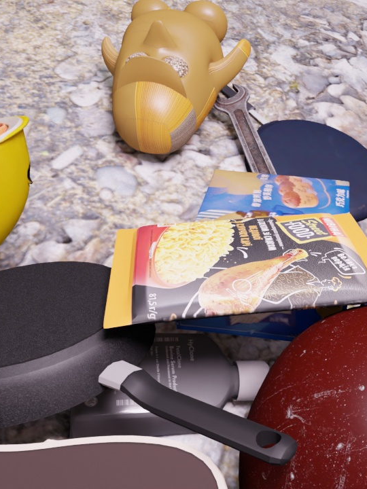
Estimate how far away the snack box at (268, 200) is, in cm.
63.4
